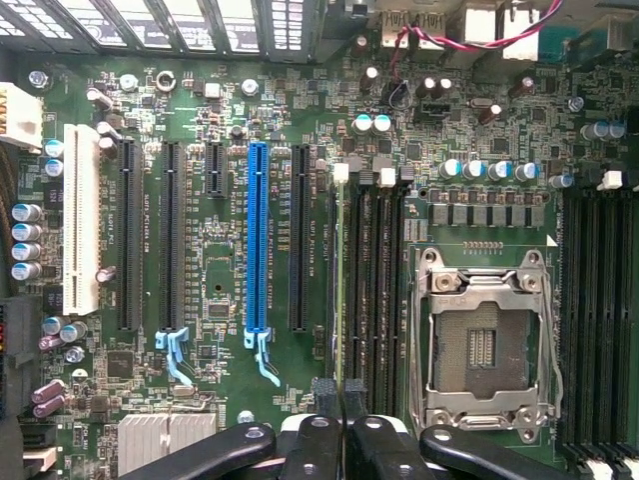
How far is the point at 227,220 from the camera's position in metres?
0.197

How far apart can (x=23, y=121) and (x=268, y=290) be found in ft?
0.443

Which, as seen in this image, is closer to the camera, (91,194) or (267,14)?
(267,14)

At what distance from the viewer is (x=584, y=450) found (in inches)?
8.09

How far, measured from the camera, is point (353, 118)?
0.659 ft

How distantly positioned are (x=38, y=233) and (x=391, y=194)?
172mm

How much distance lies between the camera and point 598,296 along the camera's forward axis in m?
0.210

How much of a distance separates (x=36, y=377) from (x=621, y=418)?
30.1 cm

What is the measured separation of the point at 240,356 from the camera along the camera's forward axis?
0.198 metres

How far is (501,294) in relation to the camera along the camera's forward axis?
0.657 ft

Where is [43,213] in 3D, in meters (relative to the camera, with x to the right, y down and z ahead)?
(-0.134, -0.015, 0.189)

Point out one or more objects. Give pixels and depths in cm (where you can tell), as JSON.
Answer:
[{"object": "ram", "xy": [338, 280]}, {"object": "processor socket", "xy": [479, 346], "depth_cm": 20.5}, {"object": "white latch", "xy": [340, 172], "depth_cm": 18.2}]

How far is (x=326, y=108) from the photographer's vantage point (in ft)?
0.655

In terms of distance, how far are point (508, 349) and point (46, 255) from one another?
23.9 centimetres

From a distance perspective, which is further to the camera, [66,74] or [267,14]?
[66,74]

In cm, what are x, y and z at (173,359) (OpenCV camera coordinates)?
(-6.8, 5.4, 18.3)

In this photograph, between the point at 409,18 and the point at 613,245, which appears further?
the point at 613,245

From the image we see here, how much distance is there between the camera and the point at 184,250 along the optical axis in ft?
0.638
